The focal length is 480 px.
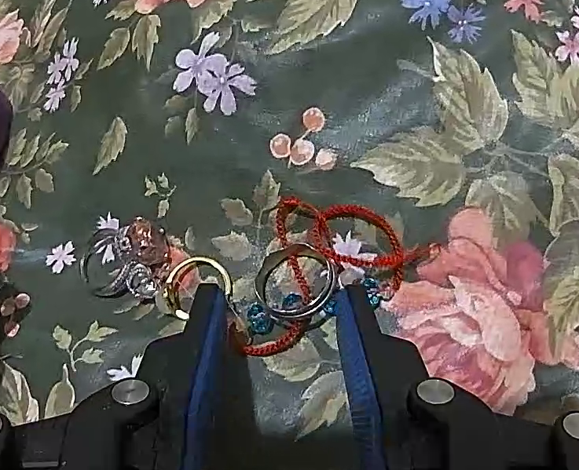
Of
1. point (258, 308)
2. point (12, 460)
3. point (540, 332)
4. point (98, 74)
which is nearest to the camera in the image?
point (12, 460)

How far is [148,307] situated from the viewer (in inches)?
5.39

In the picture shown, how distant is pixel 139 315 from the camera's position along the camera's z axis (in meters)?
0.14

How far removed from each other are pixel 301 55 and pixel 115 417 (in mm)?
109

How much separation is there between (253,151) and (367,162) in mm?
33

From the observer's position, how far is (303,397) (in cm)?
12.3

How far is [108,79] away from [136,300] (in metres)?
0.08

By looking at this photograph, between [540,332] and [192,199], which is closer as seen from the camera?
[540,332]

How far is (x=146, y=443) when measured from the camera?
0.232 feet

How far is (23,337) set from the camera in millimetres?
133

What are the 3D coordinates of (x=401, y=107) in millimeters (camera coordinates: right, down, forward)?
(32, -35, 131)

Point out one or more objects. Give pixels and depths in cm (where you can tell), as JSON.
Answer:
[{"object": "gold ring", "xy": [188, 283]}, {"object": "dark green floral cloth", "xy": [448, 56], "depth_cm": 13.0}, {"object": "silver ring", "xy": [294, 287]}, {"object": "red cord bracelet", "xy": [338, 236]}]

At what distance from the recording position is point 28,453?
6.6 centimetres

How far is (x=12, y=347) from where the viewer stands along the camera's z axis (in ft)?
0.43

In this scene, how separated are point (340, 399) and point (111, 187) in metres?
0.10

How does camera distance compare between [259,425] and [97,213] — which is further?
[97,213]

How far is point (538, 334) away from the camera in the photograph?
0.362 ft

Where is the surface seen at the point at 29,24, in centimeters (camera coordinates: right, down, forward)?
(-12.0, -9.4, 18.4)
